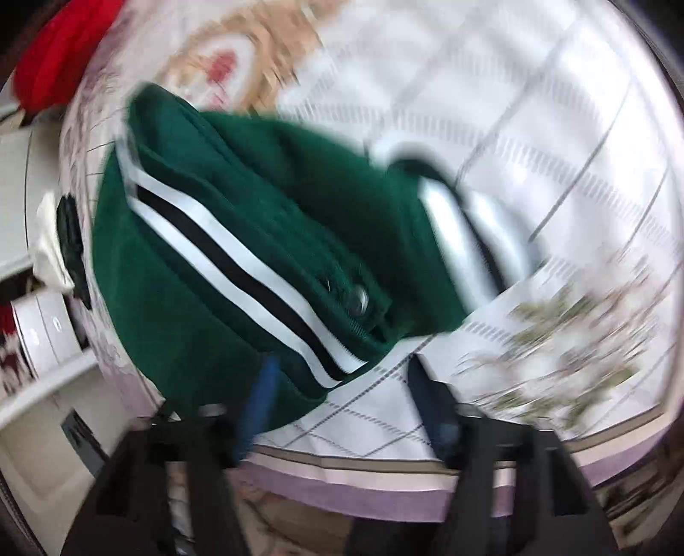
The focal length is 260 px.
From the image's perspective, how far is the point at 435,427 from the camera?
0.07 meters

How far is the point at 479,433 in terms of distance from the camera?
2.22 inches

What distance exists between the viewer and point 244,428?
0.214ft

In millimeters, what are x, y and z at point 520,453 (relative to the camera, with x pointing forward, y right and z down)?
(52, 52, 47)

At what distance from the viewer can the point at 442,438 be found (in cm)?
6.2

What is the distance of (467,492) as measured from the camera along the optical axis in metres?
0.04

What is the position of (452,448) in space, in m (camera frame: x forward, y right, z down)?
(0.059, 0.031, 0.044)

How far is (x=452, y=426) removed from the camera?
0.205 feet

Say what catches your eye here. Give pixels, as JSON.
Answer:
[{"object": "snap button", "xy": [358, 297]}]

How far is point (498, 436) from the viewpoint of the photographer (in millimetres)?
55

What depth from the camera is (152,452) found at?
0.05 m
